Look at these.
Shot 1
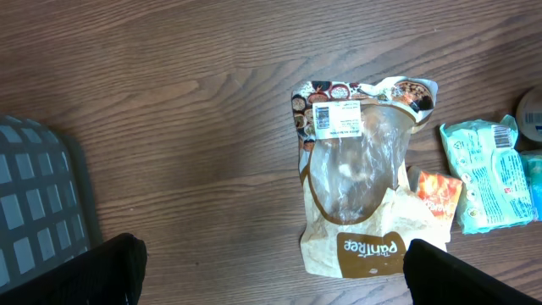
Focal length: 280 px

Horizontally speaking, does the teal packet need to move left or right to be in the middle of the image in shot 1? left
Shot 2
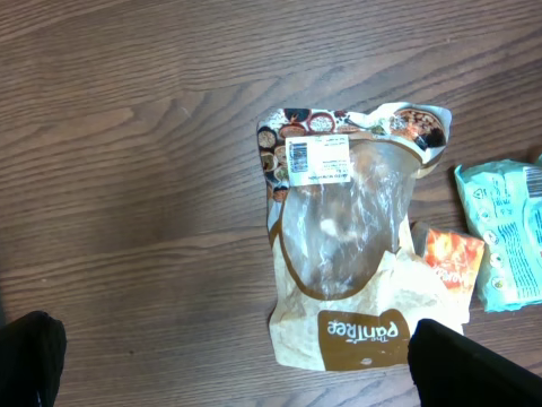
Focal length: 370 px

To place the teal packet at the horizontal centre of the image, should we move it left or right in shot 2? left
